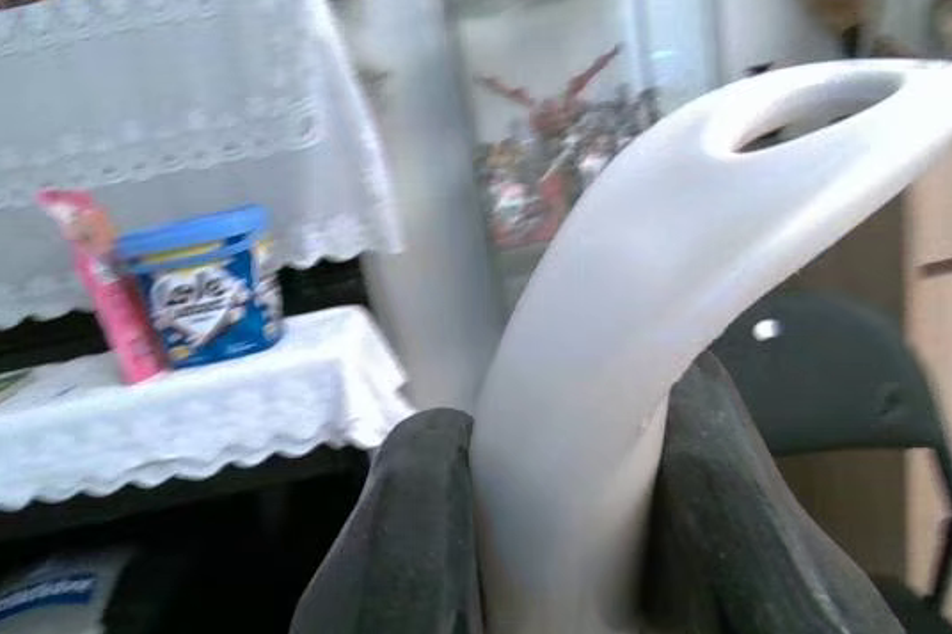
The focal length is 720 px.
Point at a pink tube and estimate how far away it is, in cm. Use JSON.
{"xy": [96, 277], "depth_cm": 87.5}
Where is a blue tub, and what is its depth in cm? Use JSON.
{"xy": [203, 281], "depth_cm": 89.7}
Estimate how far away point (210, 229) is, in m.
0.901
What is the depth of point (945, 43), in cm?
104.8
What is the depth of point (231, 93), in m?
1.013
